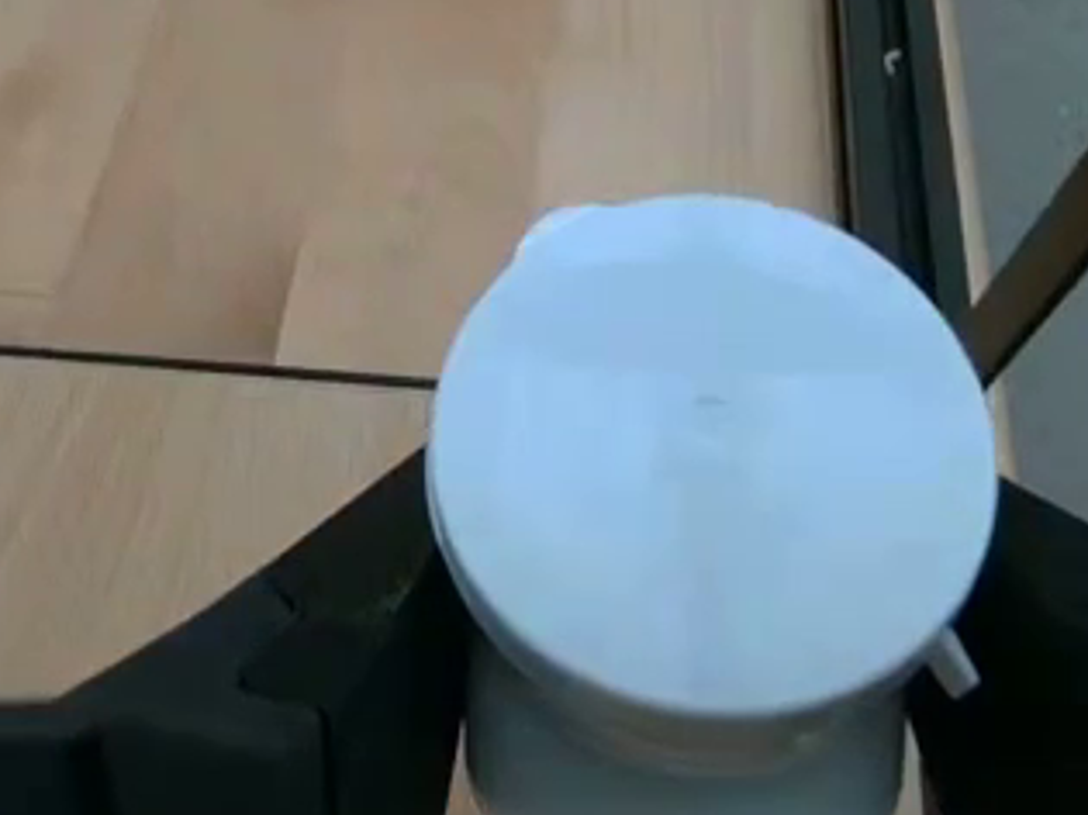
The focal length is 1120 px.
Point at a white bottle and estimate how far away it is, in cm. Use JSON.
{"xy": [716, 471], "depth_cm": 7.4}
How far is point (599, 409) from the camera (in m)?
0.077
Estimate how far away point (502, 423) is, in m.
0.077
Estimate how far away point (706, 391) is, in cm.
7.8
